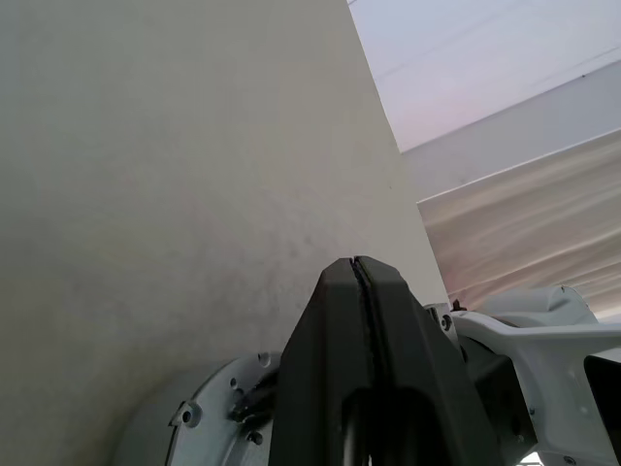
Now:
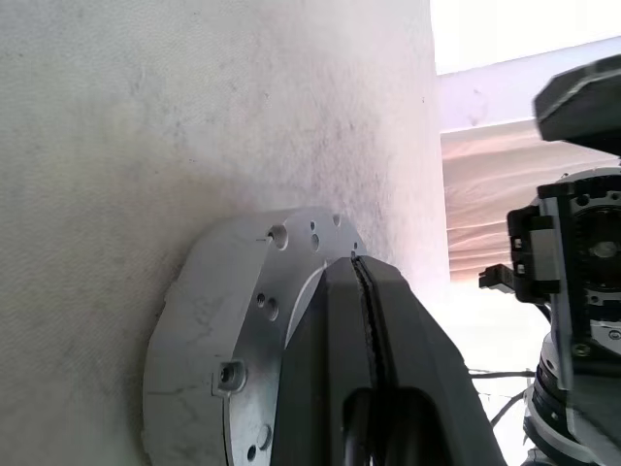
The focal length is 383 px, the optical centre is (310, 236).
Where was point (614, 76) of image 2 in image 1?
moved
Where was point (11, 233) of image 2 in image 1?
out of view
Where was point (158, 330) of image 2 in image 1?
out of view
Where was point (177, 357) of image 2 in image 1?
out of view
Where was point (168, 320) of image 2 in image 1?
out of view
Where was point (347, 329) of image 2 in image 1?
on the gripper
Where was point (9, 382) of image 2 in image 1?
out of view
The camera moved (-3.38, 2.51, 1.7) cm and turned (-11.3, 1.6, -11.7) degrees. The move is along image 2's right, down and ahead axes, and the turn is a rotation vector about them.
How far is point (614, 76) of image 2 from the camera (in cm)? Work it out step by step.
In image 1: it moved, so can't triangulate
Estimated depth ≈ 10.4 cm
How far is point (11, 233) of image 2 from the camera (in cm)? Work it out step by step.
In image 1: out of view, so can't triangulate
Estimated depth ≈ 6.3 cm
